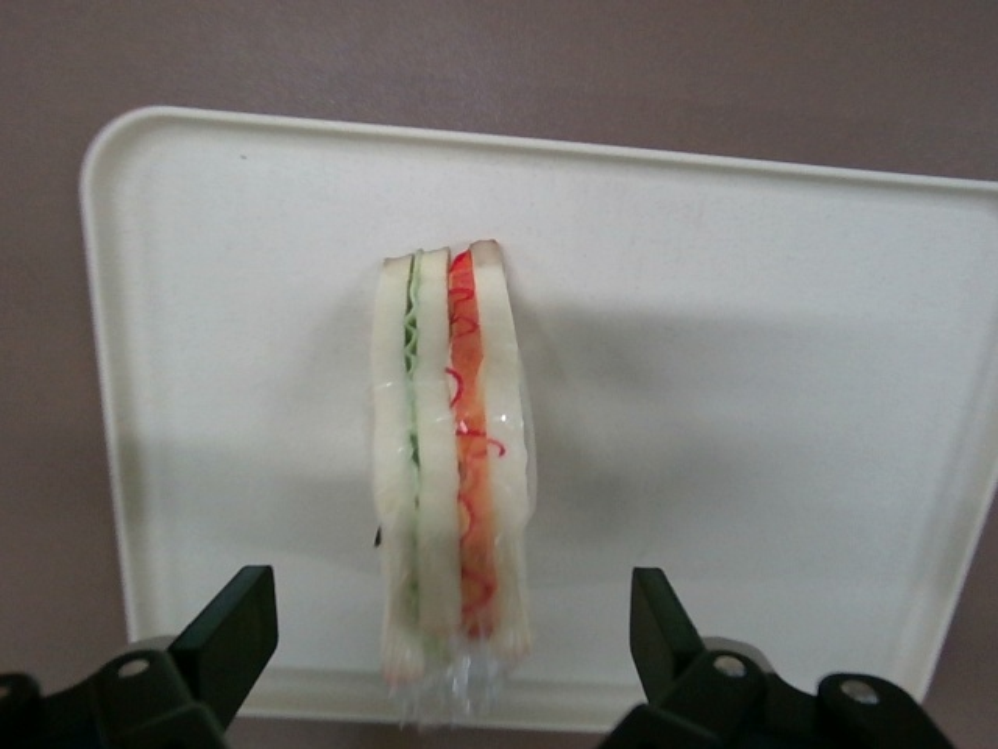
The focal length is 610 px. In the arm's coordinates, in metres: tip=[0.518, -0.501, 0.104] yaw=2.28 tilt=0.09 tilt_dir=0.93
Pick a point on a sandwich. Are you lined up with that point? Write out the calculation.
Sandwich: at (454, 470)
Spot straight below the gripper: (460, 555)
Offset right in the picture ≈ -0.001 m
Offset up in the picture ≈ 0.021 m
Picture right, in the arm's axes = (cos(yaw), sin(yaw)) = (cos(2.28), sin(2.28)) = (-0.651, 0.759)
Picture up, in the arm's axes = (-sin(yaw), cos(yaw)) = (-0.759, -0.651)
Move = offset right × picture right + offset up × picture up = -0.001 × (-0.651, 0.759) + 0.021 × (-0.759, -0.651) = (-0.015, -0.014) m
Target = tip + move = (0.518, -0.501) + (-0.015, -0.014) = (0.503, -0.515) m
Length of the move = √((-0.015)² + (-0.014)²) = 0.021 m
Lined up (within 0.02 m)? 0.021 ≥ 0.02, so no
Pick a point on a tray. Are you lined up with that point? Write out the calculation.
Tray: at (749, 392)
Spot straight below the gripper: (460, 555)
Offset right in the picture ≈ 0.120 m
Offset up in the picture ≈ 0.021 m
Picture right, in the arm's axes = (cos(yaw), sin(yaw)) = (cos(2.28), sin(2.28)) = (-0.651, 0.759)
Picture up, in the arm's axes = (-sin(yaw), cos(yaw)) = (-0.759, -0.651)
Move = offset right × picture right + offset up × picture up = 0.120 × (-0.651, 0.759) + 0.021 × (-0.759, -0.651) = (-0.094, 0.077) m
Target = tip + move = (0.518, -0.501) + (-0.094, 0.077) = (0.424, -0.424) m
Length of the move = √((-0.094)² + 0.077²) = 0.122 m
Lined up (within 0.02 m)? 0.122 ≥ 0.02, so no
